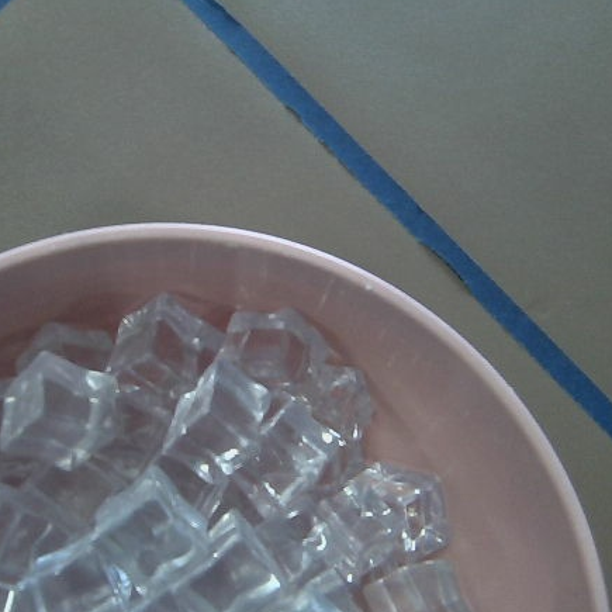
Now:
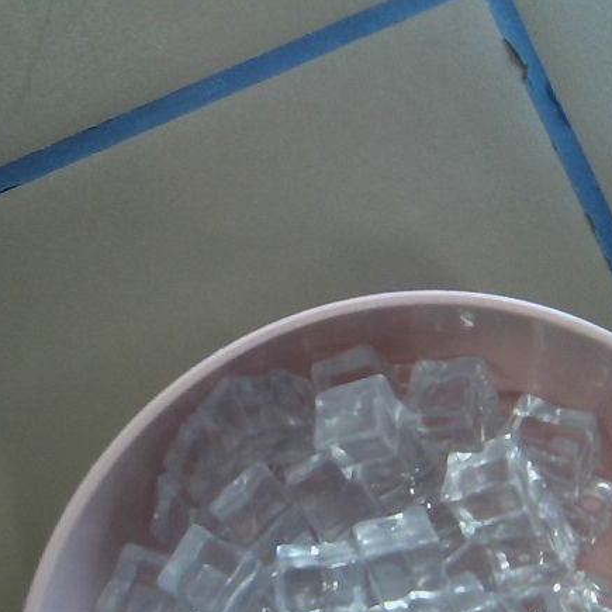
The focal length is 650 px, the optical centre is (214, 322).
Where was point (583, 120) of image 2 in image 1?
[251, 14]
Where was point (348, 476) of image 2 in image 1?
[71, 468]
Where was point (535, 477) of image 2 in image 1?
[263, 393]
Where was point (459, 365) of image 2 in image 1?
[153, 308]
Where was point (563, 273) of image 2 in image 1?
[284, 173]
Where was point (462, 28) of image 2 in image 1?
out of view
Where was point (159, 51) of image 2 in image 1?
out of view
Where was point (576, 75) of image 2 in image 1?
out of view
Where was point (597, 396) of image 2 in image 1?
[274, 292]
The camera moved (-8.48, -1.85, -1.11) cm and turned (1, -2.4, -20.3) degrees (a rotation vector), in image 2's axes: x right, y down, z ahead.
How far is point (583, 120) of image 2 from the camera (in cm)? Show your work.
Same point in image 1: (251, 14)
Lens distortion: small
With the camera's turn undone = (251, 14) rotated by (-1, 2.4, 20.3) degrees = (380, 62)
Parallax in x = 380 − 583 = -203 px
Pixels from centre = 380 − 214 = 166 px
Depth = (focal length × move right − pixels from centre × move ahead) ÷ parallax = (650 × (-8.48) − 166 × (-1.11)) ÷ (-203) = (-5512 − (-184.26)) ÷ (-203) = -5327.74 ÷ (-203) = 26.2 cm
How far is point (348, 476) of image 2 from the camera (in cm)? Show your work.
Same point in image 1: (71, 468)
Lens distortion: small
With the camera's turn undone = (71, 468) rotated by (-1, 2.4, 20.3) degrees = (55, 425)
Parallax in x = 55 − 348 = -293 px
Pixels from centre = 55 − 214 = -159 px
Depth = (focal length × move right − pixels from centre × move ahead) ÷ parallax = (650 × (-8.48) − (-159) × (-1.11)) ÷ (-293) = (-5512 − 176.49) ÷ (-293) = -5688.49 ÷ (-293) = 19.4 cm
